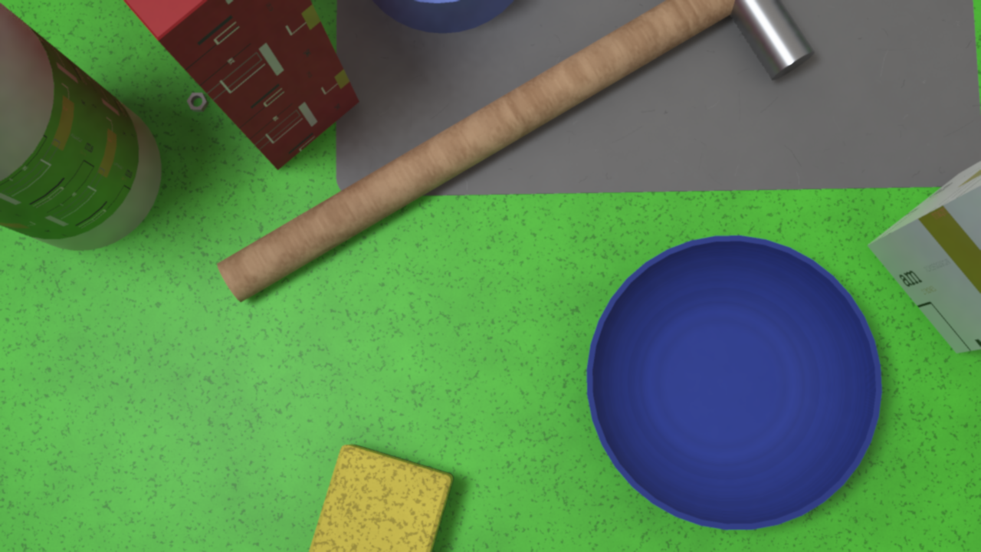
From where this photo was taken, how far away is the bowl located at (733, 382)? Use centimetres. 63.7 centimeters.
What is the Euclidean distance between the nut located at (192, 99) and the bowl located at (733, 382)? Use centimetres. 33.7 centimeters.
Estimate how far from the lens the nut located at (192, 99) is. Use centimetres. 66.5 centimeters.
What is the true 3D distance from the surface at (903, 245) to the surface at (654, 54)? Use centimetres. 16.6 centimeters.
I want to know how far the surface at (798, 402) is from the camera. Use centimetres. 63.3 centimeters.
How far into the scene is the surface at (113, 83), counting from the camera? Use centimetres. 67.0 centimeters.
